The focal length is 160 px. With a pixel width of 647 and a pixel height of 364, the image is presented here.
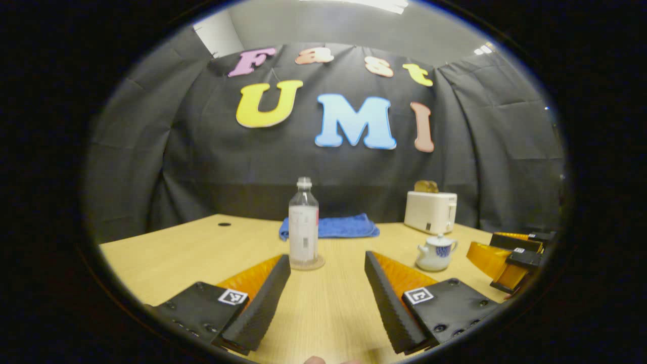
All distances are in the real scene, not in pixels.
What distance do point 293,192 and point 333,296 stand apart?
0.53 metres

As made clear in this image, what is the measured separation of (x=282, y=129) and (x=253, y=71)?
23.79 inches

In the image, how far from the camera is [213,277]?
0.681 ft

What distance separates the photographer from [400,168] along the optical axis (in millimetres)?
704

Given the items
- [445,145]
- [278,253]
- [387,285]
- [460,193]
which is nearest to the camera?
[387,285]

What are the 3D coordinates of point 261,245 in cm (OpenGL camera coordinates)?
(-18.1, -20.3, -41.8)

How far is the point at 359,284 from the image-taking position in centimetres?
24.1

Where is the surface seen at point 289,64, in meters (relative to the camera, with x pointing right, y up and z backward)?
(-0.210, 0.852, -0.726)

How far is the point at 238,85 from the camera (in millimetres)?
690

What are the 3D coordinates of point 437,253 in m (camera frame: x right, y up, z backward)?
(0.232, -0.158, -0.238)

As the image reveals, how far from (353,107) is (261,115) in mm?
446

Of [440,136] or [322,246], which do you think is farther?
[440,136]

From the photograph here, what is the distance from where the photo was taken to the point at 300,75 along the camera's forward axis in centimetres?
71.0

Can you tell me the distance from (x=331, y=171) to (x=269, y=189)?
0.29 metres

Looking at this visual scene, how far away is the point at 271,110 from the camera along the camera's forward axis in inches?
26.92

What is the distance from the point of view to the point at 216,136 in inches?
25.57

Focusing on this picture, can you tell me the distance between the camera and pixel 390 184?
2.288 feet

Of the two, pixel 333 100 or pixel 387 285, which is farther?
pixel 333 100

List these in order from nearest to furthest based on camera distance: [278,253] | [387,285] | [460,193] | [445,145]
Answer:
[387,285] → [278,253] → [460,193] → [445,145]

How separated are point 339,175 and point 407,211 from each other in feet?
1.20

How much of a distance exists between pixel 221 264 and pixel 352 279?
28.6 centimetres

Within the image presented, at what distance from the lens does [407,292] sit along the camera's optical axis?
0.07m

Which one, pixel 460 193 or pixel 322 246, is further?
pixel 460 193
